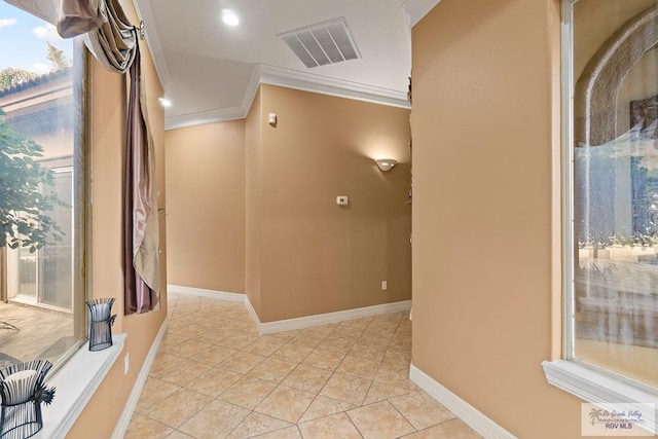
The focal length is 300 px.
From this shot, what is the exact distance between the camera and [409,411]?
6.46 feet

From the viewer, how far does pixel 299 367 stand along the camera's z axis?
2572 millimetres

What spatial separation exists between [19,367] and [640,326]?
2245mm

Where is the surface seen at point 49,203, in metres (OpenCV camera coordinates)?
(-1.19, -0.07, 1.29)

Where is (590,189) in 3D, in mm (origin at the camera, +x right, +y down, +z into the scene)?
(1178, -134, 1360)

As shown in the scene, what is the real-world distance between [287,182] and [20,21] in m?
2.47

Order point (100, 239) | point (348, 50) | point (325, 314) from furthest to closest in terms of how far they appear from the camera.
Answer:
point (325, 314) → point (348, 50) → point (100, 239)

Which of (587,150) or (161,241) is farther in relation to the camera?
(161,241)

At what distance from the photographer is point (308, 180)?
356 centimetres

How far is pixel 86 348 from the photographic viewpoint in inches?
59.7

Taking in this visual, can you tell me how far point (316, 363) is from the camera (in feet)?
8.67

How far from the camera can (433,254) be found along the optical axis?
2.14 m

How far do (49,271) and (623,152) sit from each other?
2.49 m

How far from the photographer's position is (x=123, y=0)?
1.80 meters

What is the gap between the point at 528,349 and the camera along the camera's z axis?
1494mm

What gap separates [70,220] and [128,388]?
3.82 feet

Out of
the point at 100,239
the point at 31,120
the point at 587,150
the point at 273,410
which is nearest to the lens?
the point at 31,120

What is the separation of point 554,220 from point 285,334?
2.74 m

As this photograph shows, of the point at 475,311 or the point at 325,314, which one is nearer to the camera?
the point at 475,311

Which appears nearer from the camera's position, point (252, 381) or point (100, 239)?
point (100, 239)

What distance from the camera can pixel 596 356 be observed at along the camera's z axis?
1320mm

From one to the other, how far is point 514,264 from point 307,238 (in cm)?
233

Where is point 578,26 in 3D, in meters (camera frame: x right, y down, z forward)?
(1.16, -0.90, 1.40)
